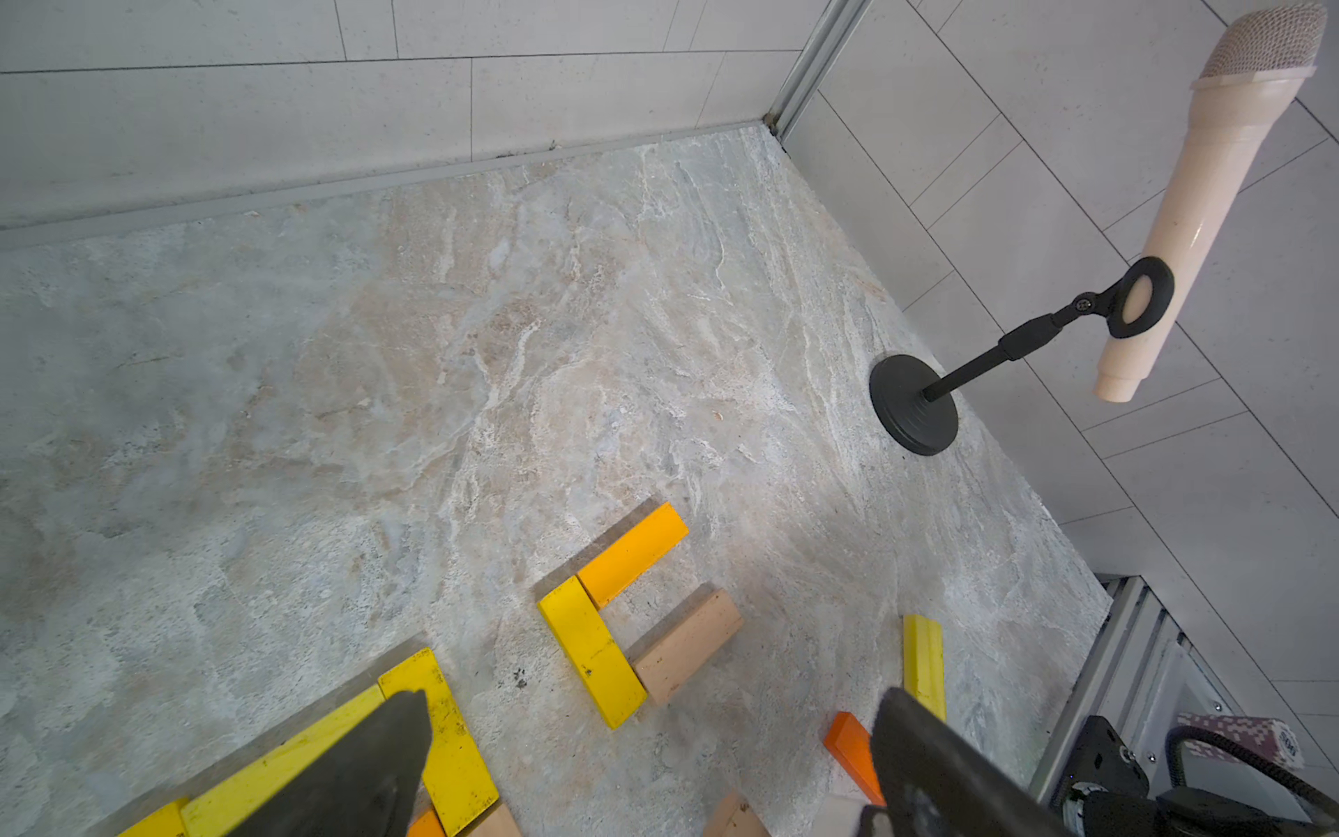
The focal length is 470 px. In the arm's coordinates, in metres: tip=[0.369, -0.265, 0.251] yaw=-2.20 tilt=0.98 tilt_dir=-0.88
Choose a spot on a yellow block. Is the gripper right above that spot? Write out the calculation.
Yellow block: pixel (611, 681)
Going straight down, the gripper lands at: (516, 696)
Offset right in the picture ≈ 0.058 m
Offset up in the picture ≈ 0.007 m
Picture right, in the arm's axes = (cos(yaw), sin(yaw)) = (cos(-2.20), sin(-2.20)) = (-0.589, -0.808)
Picture up, in the arm's axes = (-sin(yaw), cos(yaw)) = (0.808, -0.589)
Move = offset right * picture right + offset up * picture up = 0.058 * (-0.589, -0.808) + 0.007 * (0.808, -0.589) = (-0.029, -0.051) m
Target = tip + move = (0.369, -0.265) + (-0.029, -0.051) = (0.340, -0.316) m
Distance to move = sqrt((-0.029)^2 + (-0.051)^2) = 0.059 m
Lined up (within 0.02 m)? 0.059 >= 0.02, so no
